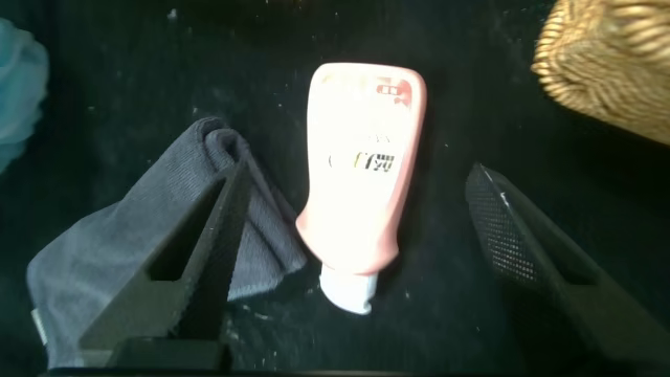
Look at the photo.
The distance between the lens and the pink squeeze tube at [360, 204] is 15.4cm.
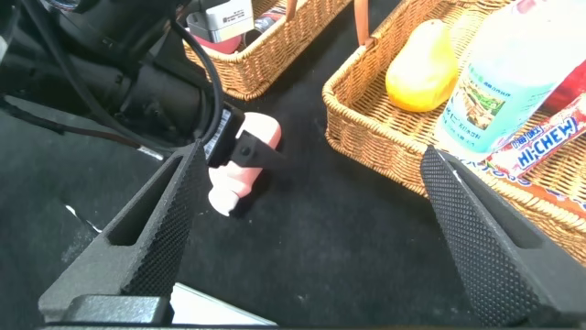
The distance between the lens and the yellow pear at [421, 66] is 28.6cm.
